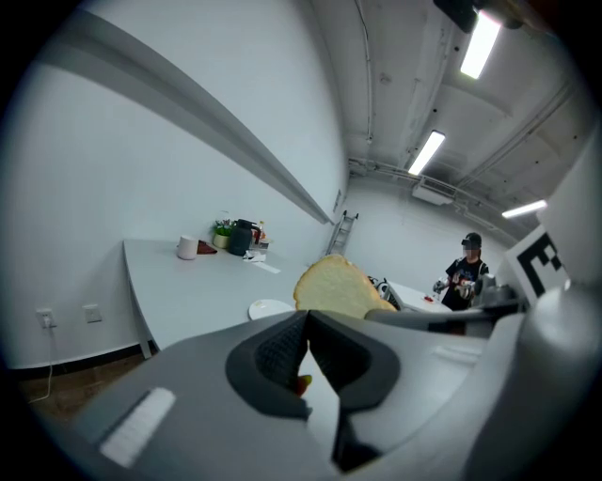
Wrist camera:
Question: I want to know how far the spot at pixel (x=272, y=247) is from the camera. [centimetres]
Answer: 154.0 cm

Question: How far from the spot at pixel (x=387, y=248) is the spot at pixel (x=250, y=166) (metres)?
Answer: 3.513 m

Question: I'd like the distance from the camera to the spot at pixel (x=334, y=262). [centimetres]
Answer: 17.8 cm

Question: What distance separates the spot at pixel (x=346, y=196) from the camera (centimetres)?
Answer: 366.1 cm

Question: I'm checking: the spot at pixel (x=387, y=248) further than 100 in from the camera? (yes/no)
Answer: Yes

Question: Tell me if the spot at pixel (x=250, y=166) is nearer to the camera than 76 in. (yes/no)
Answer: Yes

